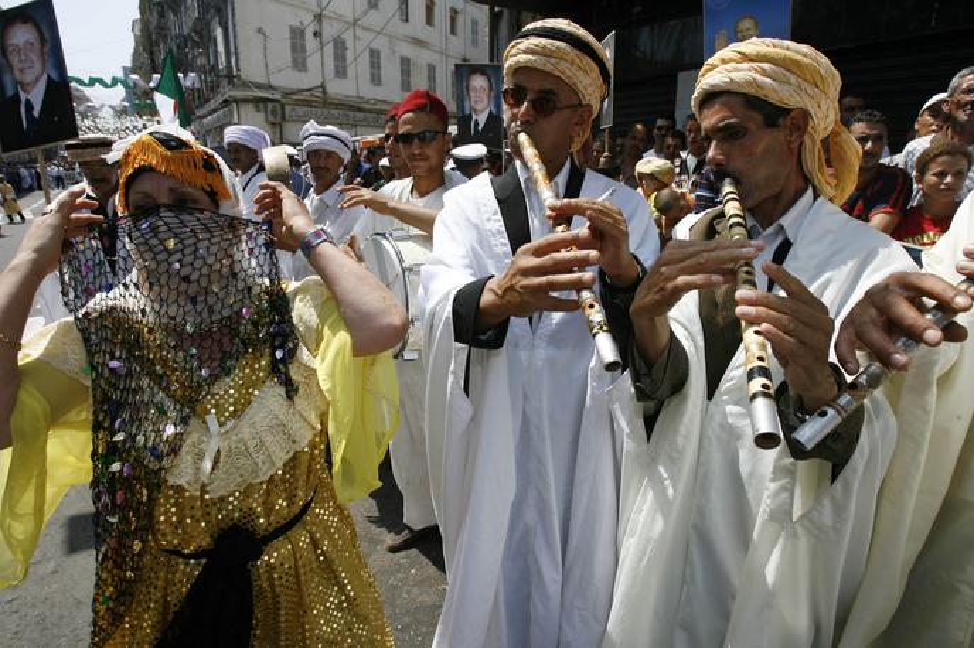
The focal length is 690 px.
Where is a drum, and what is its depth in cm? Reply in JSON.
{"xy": [401, 278], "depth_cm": 190.3}
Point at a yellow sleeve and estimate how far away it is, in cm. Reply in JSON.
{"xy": [348, 391], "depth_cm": 120.0}
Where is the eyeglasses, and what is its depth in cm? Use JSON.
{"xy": [534, 102], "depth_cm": 141.8}
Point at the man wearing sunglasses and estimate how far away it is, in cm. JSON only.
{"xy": [414, 222], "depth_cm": 215.4}
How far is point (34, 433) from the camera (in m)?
1.101
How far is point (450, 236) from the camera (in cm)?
140.6
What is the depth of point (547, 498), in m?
1.314
